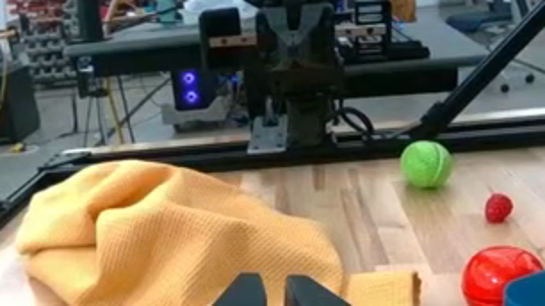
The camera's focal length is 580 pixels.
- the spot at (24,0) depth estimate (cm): 429
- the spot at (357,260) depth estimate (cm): 50
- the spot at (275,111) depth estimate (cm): 87
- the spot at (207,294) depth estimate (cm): 40
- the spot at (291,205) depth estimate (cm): 63
